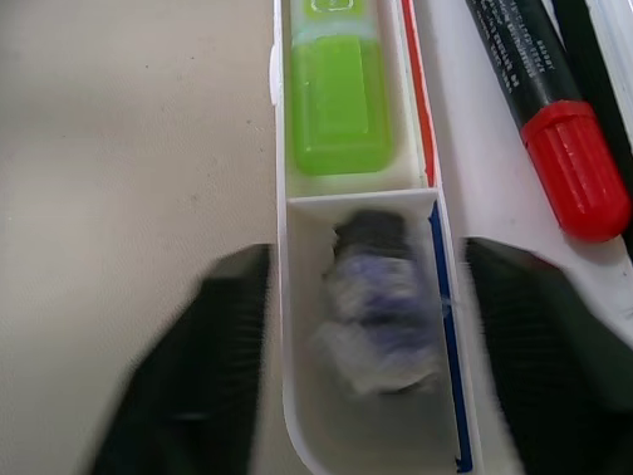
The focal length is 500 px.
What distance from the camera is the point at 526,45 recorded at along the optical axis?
12.7 cm

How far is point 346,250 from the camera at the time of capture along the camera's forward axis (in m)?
0.120

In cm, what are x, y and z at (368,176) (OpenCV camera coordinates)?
(1.5, -1.7, 13.7)

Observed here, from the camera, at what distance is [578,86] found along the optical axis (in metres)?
0.125

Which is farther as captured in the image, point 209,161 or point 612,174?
point 209,161

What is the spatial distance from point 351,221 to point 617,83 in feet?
0.256

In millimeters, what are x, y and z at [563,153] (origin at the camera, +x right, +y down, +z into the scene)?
(62, -21, 120)

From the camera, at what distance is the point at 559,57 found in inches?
4.95

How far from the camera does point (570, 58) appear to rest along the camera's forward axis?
133 millimetres

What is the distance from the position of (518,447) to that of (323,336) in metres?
0.049

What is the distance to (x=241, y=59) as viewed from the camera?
159 millimetres

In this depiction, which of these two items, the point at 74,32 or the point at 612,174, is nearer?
the point at 612,174

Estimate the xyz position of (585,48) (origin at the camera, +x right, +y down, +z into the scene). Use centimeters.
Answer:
(7.4, -5.2, 13.0)

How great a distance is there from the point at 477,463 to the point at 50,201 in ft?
0.437

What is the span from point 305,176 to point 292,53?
1.45 inches

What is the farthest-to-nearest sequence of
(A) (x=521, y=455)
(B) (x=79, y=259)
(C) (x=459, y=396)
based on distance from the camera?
(B) (x=79, y=259), (C) (x=459, y=396), (A) (x=521, y=455)

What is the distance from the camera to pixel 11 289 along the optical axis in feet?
0.456

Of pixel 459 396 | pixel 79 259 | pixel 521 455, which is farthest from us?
pixel 79 259

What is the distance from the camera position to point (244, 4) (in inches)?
6.52

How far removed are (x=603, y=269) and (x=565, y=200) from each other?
20 millimetres

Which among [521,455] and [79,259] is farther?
[79,259]

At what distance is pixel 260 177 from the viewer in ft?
0.475

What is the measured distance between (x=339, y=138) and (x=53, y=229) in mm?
87
